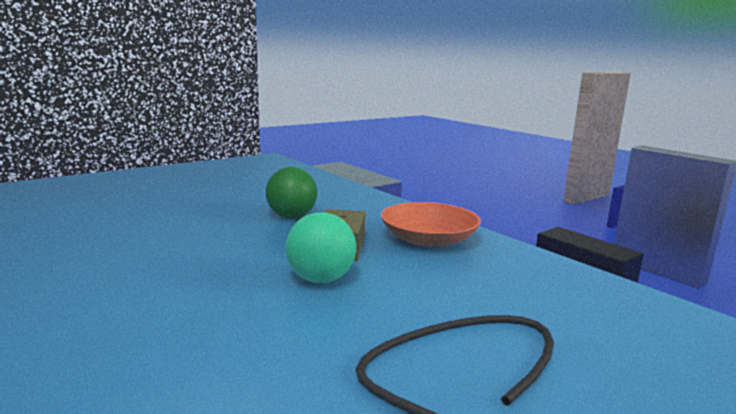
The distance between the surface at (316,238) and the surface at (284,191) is 16.3 cm.
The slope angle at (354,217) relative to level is 0°.
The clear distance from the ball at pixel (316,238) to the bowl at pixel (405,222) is 6.7 cm.
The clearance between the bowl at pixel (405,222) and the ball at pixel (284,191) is 7.9 cm.
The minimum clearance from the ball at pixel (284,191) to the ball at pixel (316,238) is 11.0 cm.
